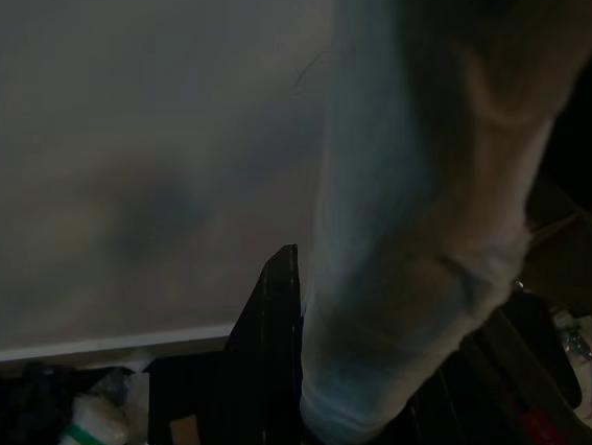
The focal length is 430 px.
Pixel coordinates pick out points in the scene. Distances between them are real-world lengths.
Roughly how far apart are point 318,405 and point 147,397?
65.3 cm

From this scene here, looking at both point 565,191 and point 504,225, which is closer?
point 504,225

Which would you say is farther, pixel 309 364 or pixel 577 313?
pixel 577 313

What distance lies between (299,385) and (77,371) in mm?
671

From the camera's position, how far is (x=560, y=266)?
84.8 cm

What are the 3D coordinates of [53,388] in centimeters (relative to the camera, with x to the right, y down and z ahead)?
(-33.4, 22.8, 58.1)

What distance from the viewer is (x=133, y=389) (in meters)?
0.635

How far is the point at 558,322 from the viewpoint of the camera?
775 mm

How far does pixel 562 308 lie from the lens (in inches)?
33.65

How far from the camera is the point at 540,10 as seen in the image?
0.072 meters

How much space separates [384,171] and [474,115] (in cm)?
1.5

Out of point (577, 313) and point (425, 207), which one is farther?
point (577, 313)

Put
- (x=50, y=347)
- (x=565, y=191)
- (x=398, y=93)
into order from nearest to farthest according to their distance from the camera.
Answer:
1. (x=398, y=93)
2. (x=50, y=347)
3. (x=565, y=191)

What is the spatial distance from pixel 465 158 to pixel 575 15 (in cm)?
3.7

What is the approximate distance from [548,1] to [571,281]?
92.8 centimetres

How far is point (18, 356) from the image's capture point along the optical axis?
22.64 inches

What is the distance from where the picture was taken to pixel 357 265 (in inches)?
2.99

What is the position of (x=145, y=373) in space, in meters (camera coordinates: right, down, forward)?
(-0.231, 0.231, 0.648)

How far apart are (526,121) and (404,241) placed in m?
0.026

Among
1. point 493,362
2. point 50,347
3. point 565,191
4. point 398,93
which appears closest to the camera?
point 398,93

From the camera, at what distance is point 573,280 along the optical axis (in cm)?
83.7

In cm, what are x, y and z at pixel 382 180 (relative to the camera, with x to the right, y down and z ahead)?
(1.3, -0.7, 6.7)

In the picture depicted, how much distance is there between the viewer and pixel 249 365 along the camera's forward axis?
6.6 centimetres
